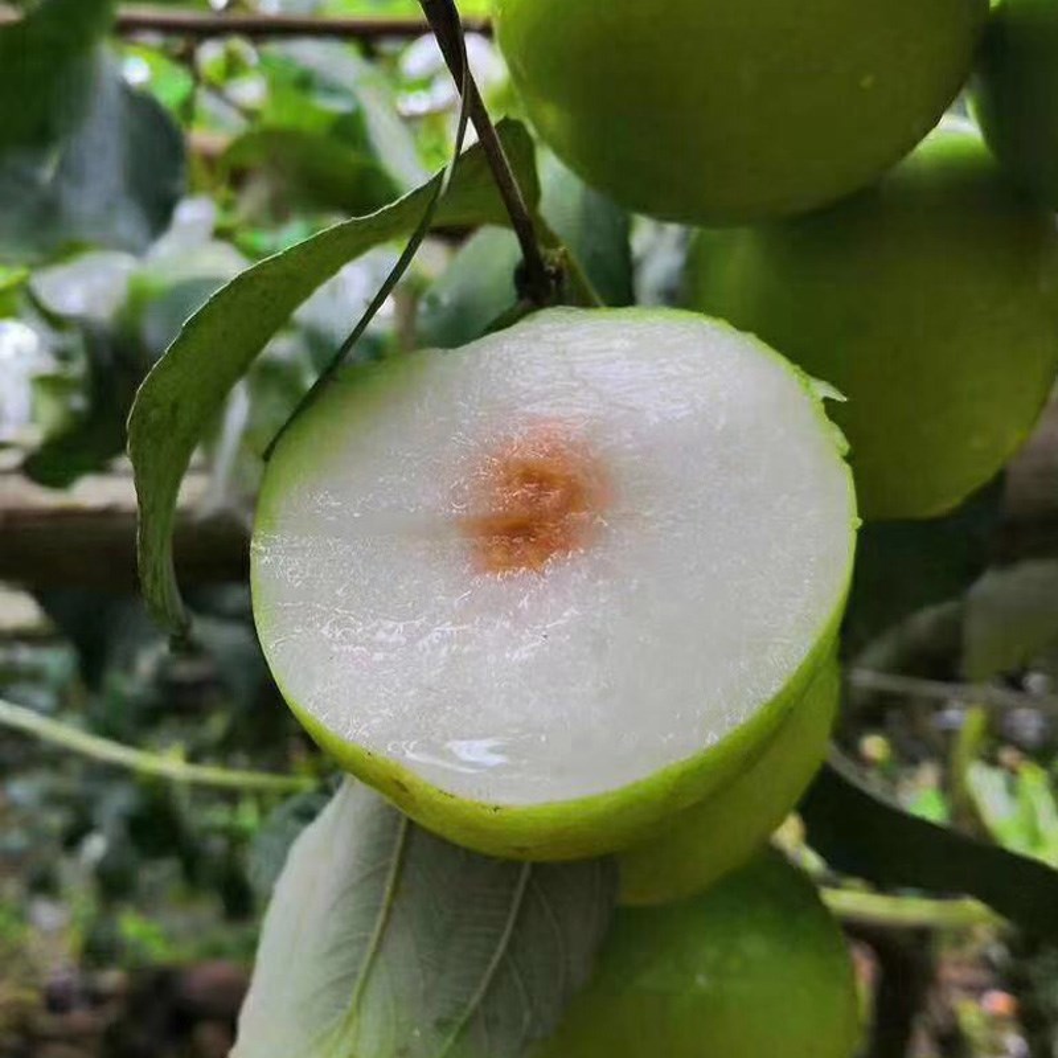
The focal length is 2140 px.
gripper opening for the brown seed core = 0.4 inches.
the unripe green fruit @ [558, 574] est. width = 1.8 inches.
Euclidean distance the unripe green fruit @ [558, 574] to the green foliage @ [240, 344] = 1.4 inches.
